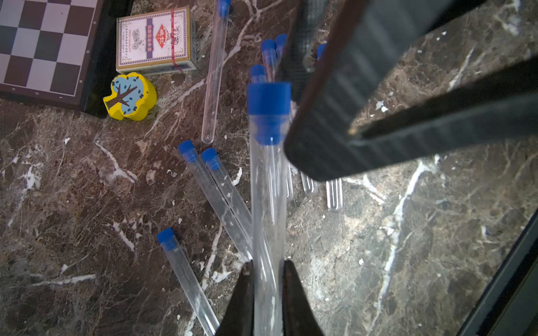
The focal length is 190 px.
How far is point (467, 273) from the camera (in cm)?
17.5
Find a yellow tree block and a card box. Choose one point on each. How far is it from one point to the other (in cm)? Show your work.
Yellow tree block: pixel (129, 95), depth ≈ 21.3 cm
Card box: pixel (154, 40), depth ≈ 21.0 cm
Offset in the image plane ≈ 6.4 cm
Depth offset = 21.3 - 21.0 = 0.3 cm
Total distance = sqrt(offset in the image plane^2 + depth offset^2) = sqrt(6.4^2 + 0.3^2) = 6.4 cm
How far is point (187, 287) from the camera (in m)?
0.203
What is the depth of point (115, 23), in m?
0.221
